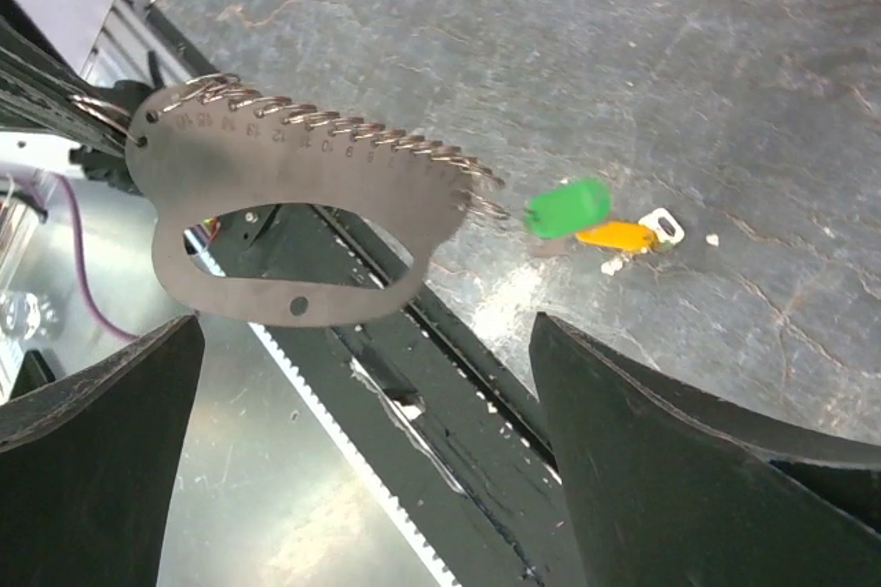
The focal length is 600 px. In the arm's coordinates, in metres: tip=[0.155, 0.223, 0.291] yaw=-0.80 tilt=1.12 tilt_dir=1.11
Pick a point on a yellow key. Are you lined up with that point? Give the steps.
Yellow key: pixel (617, 236)
Going straight down, the gripper lands at: (620, 327)
Gap right in the picture: about 0.004 m
Gap up in the picture: about 0.057 m
Picture right, in the arm's axes = (cos(yaw), sin(yaw)) = (cos(-0.80), sin(-0.80)) = (0.697, -0.717)
Picture up, in the arm's axes = (-sin(yaw), cos(yaw)) = (0.717, 0.697)
Move = gap right * picture right + gap up * picture up = 0.004 * (0.697, -0.717) + 0.057 * (0.717, 0.697) = (0.044, 0.037) m
New position = tip + move = (0.155, 0.223) + (0.044, 0.037) = (0.199, 0.260) m
Length of the move = sqrt(0.044^2 + 0.037^2) = 0.057 m
Lined up (within 0.02 m)? 0.057 >= 0.02, so no
